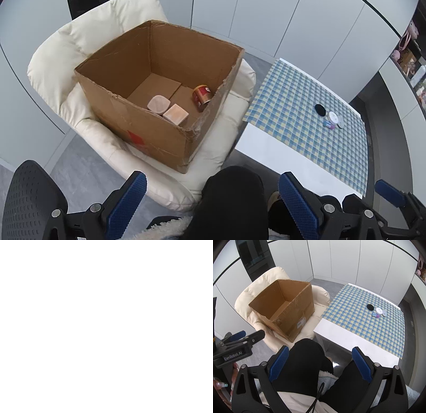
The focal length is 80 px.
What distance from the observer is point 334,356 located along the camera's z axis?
79.7 centimetres

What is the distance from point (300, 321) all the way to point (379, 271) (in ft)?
4.189

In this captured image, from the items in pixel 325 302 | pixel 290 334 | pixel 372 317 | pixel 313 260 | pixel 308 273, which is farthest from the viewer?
pixel 308 273

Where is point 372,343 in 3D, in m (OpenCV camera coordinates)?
(0.273, 0.101, 0.356)

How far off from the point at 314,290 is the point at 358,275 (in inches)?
39.87

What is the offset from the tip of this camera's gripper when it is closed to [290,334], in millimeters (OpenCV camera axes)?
(-151, 15, 260)

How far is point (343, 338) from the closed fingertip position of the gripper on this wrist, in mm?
291

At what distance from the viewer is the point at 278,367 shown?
3.01 inches

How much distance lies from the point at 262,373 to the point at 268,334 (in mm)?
399

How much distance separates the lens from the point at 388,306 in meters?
0.468

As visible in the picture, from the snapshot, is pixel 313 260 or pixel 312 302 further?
pixel 313 260

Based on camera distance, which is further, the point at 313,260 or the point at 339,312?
the point at 313,260

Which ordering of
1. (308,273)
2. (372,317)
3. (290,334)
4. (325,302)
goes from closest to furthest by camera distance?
(290,334), (372,317), (325,302), (308,273)

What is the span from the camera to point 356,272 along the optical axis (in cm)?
102.7

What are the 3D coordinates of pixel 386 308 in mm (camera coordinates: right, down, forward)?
(496, -116, 460)

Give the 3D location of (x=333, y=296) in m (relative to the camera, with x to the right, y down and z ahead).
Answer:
(0.204, -0.427, 1.210)

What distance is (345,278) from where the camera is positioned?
124.0 cm

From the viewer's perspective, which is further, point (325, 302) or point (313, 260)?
point (313, 260)

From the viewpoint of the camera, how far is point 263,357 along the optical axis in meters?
0.817

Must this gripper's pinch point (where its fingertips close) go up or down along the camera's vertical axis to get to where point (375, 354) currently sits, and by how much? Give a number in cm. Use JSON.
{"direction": "down", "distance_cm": 11.5}

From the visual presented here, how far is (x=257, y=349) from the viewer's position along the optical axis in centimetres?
87.4

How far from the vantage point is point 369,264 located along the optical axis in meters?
0.781

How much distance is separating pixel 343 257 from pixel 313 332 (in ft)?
4.025

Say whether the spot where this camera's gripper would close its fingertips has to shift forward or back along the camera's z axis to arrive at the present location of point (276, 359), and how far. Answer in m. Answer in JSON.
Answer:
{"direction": "back", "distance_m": 0.054}

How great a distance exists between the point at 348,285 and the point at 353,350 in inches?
26.10

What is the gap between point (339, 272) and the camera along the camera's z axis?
1.194 metres

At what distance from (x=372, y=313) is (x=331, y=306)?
27.1cm
